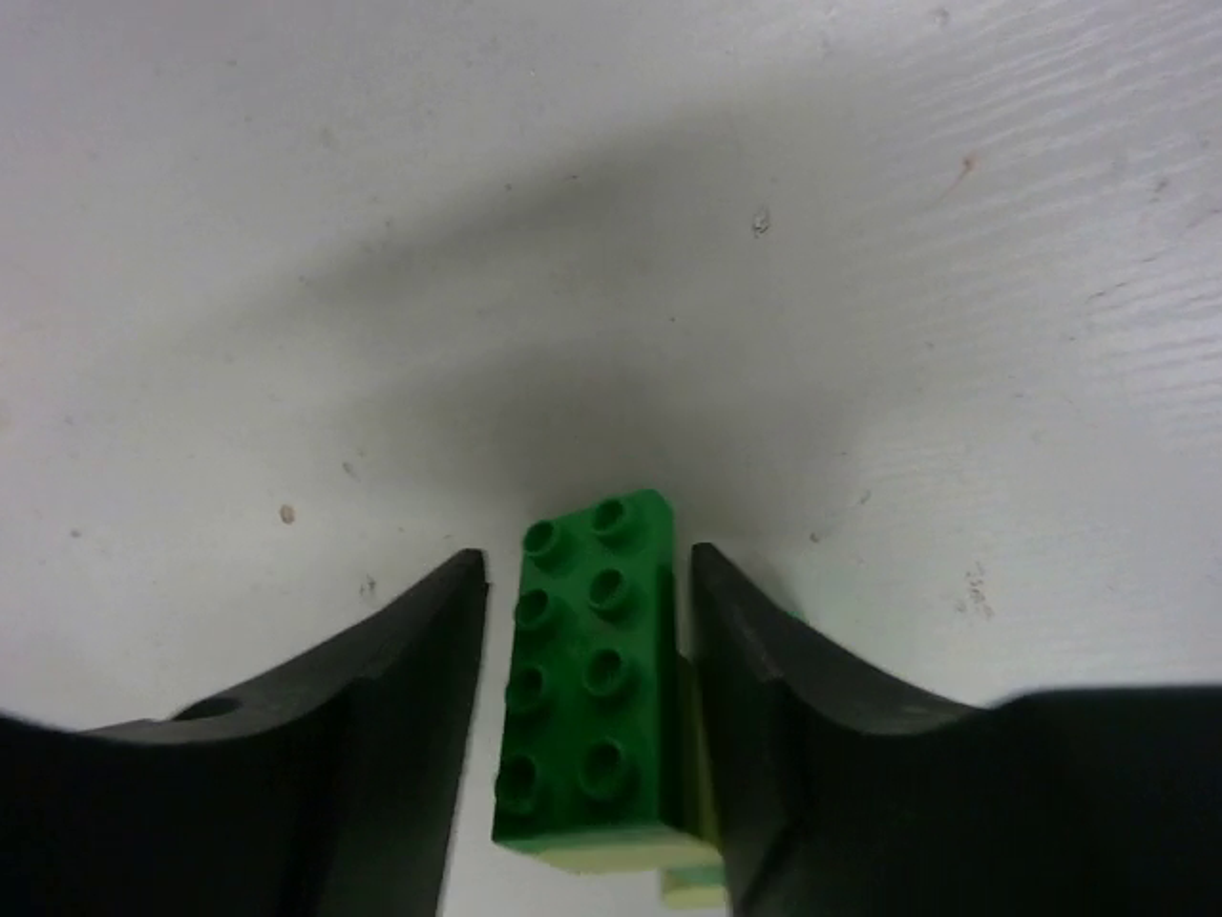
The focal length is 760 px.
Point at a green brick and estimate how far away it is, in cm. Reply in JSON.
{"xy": [592, 755], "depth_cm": 11.6}
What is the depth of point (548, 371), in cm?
14.6
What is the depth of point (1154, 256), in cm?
11.6
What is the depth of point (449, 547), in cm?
17.3
